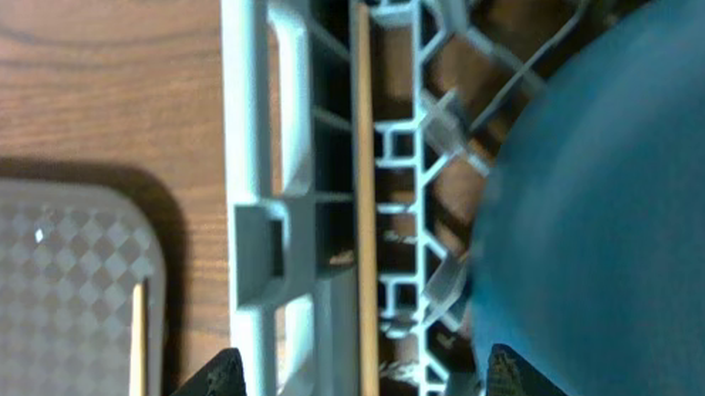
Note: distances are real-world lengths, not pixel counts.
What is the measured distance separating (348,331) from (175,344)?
0.383ft

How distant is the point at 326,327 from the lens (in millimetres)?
170

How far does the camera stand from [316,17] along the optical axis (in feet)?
0.620

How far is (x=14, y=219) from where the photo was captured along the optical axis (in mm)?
282

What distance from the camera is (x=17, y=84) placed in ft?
0.934

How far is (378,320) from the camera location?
0.204m

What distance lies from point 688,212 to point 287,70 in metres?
0.123

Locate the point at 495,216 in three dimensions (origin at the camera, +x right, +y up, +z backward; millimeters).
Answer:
(41, -5, -130)

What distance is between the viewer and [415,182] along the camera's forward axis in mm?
209

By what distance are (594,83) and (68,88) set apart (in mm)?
277

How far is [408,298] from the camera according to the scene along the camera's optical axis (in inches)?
8.10

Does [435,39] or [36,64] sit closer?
[435,39]

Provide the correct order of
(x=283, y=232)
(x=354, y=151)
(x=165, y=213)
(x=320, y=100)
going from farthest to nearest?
(x=165, y=213)
(x=354, y=151)
(x=320, y=100)
(x=283, y=232)

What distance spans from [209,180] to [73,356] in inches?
5.38

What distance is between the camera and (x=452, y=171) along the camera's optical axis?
0.207 metres

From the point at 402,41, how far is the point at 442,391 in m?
0.156

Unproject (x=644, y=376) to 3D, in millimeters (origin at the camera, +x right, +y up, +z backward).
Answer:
(63, -38, -94)

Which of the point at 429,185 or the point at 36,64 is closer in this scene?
the point at 429,185

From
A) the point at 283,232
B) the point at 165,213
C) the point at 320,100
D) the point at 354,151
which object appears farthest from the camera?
the point at 165,213

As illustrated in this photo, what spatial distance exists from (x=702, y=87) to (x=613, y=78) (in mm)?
19

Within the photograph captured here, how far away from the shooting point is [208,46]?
0.812ft

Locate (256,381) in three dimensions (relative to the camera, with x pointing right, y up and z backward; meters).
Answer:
(-0.027, -0.052, -0.130)

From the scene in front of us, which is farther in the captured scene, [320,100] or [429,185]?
[429,185]
